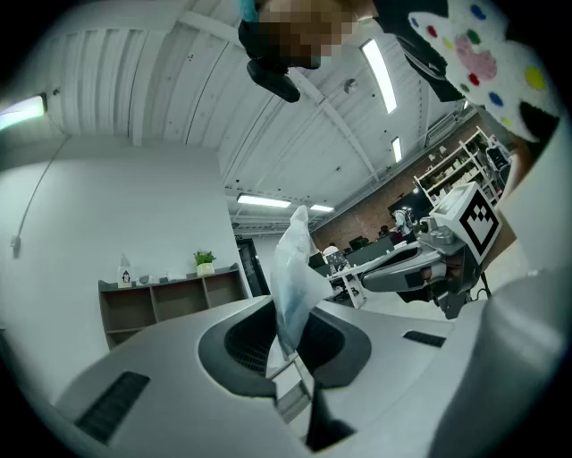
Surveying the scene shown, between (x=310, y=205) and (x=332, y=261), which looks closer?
(x=332, y=261)

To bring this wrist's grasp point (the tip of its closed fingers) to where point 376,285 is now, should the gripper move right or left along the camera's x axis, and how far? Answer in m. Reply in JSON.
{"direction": "right", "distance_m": 0.111}

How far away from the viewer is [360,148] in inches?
94.88

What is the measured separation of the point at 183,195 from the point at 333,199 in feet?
15.084

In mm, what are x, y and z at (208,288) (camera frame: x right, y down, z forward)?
(-533, 404, 823)

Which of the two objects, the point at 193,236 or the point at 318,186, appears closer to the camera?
the point at 193,236

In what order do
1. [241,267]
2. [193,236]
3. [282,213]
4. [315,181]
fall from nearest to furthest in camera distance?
[193,236] → [241,267] → [315,181] → [282,213]

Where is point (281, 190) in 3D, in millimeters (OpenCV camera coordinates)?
(-116, -931, 3160)

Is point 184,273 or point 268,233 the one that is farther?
point 268,233

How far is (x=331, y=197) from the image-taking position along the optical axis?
14.581 ft

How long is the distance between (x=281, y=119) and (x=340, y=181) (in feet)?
8.942

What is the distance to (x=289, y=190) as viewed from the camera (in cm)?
326.1

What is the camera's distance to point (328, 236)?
562.8 centimetres

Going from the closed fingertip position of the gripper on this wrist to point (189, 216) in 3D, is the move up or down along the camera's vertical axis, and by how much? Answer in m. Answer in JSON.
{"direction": "up", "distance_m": 0.161}

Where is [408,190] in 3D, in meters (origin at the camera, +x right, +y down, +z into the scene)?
(4.321, -1.407, 3.716)

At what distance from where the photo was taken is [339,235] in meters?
5.363

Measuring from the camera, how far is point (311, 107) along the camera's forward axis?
1.500 metres

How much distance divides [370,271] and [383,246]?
2264mm

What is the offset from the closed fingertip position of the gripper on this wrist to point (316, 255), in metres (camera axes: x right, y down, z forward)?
(0.657, 0.494, 2.752)

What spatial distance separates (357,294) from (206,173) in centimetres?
371.1

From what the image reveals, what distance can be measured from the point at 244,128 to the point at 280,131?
534mm

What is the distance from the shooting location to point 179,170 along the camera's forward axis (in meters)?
1.086

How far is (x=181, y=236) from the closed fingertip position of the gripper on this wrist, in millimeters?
1096

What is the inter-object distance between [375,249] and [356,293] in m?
1.611

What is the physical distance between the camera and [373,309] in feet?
6.265

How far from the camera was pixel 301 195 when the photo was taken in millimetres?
3690

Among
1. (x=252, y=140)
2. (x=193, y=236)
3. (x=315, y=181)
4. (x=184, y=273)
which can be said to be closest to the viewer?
(x=184, y=273)
